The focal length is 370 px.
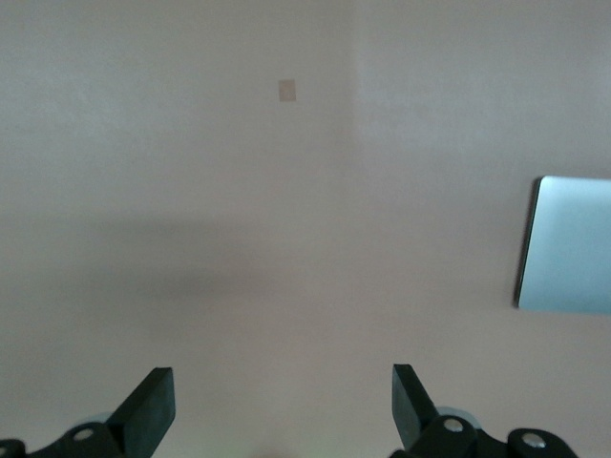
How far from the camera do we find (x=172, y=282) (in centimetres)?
58.2

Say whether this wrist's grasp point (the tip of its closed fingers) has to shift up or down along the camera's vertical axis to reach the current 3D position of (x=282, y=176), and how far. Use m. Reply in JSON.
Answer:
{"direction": "up", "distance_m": 0.147}

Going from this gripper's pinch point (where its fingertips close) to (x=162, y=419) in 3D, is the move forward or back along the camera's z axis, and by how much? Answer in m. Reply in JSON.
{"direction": "back", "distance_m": 0.025}

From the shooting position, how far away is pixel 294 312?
1.944 ft

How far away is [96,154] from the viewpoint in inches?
21.41

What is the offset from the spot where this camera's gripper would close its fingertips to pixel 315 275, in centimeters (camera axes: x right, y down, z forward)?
(2.1, 0.4, 41.6)

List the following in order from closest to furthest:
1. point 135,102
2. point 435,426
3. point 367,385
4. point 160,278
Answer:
point 435,426, point 135,102, point 160,278, point 367,385

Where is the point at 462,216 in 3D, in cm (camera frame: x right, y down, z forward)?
(23.5, -2.6, 56.3)

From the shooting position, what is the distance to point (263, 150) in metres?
0.543

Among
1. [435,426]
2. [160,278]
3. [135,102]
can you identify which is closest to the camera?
[435,426]

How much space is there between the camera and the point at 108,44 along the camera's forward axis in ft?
1.687

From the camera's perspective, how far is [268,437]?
63.7cm

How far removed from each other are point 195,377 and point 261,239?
263mm

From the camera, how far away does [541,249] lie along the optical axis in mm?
569

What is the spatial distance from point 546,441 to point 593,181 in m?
0.597

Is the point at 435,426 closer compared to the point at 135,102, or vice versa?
the point at 435,426

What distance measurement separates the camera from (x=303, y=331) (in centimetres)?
59.9

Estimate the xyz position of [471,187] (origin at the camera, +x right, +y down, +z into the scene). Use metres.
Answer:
(0.245, -0.069, 0.554)

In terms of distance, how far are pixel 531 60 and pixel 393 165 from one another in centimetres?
24.0

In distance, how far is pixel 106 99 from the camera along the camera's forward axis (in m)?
0.529

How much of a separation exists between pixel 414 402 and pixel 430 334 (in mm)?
521

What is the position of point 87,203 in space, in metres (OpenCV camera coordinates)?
(-0.336, -0.045, 0.558)

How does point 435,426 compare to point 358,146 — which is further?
point 358,146

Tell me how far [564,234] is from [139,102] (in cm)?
66.5

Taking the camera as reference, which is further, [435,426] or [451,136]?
[451,136]

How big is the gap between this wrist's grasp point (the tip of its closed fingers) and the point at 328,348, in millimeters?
461

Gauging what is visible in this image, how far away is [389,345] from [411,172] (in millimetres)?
281
